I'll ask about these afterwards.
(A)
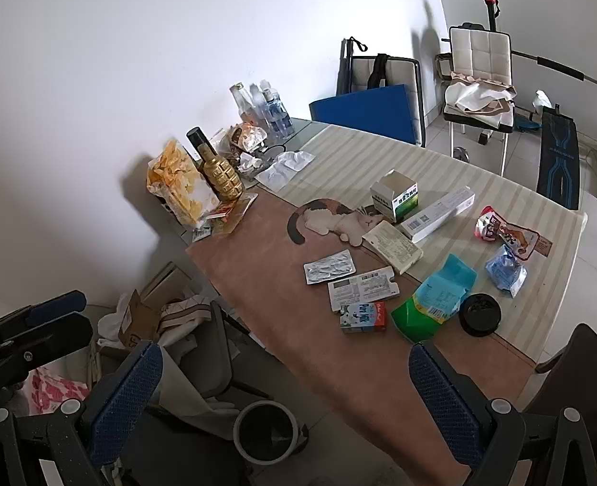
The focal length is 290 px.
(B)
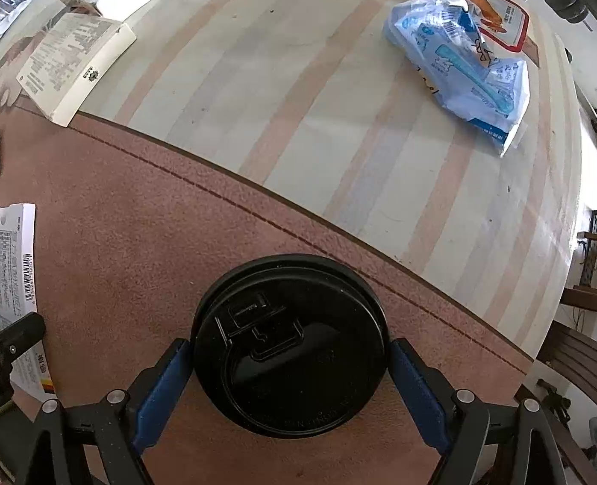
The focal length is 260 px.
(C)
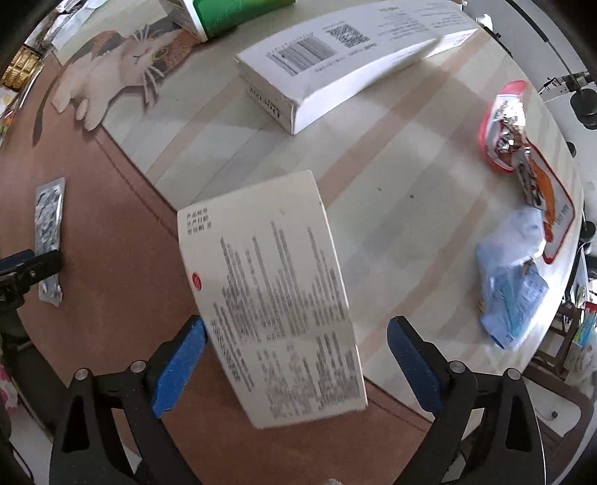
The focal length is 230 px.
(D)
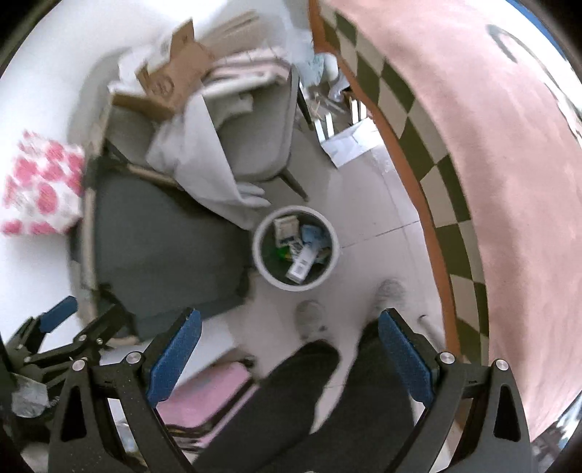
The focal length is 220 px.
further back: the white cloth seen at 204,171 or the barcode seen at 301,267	the barcode
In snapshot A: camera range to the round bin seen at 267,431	102.8cm
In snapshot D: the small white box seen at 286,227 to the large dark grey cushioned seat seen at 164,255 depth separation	18.9cm
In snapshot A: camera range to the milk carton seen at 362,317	55.2cm
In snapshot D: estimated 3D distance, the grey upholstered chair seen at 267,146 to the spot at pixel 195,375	88.8cm
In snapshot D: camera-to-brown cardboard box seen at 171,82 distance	35.7cm
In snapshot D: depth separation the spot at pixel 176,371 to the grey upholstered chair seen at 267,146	42.6cm
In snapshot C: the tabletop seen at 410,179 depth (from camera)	14.8cm
